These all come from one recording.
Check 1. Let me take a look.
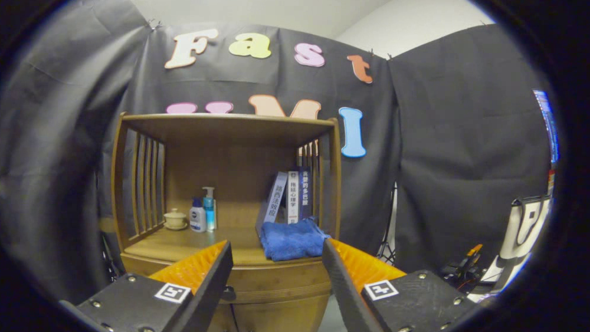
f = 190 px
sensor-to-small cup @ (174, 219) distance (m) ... 0.55
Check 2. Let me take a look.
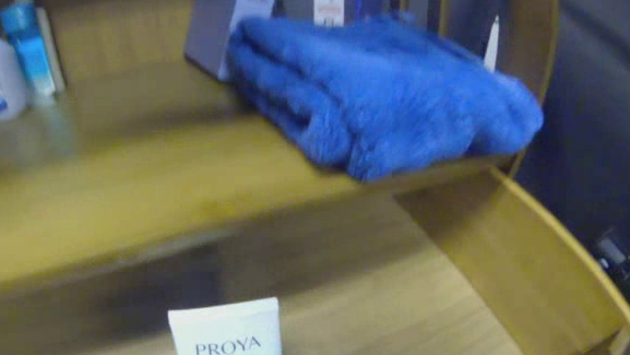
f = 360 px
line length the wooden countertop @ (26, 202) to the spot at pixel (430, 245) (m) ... 0.31
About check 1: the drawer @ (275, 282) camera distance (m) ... 0.37
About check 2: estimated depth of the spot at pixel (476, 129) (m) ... 0.18
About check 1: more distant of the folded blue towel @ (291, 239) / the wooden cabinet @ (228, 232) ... wooden cabinet
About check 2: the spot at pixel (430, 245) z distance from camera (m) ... 0.31
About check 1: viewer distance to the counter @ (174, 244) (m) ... 0.43
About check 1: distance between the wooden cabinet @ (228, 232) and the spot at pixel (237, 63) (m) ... 0.94
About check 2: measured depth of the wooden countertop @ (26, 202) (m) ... 0.15
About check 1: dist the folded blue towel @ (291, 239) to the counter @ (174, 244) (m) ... 0.34
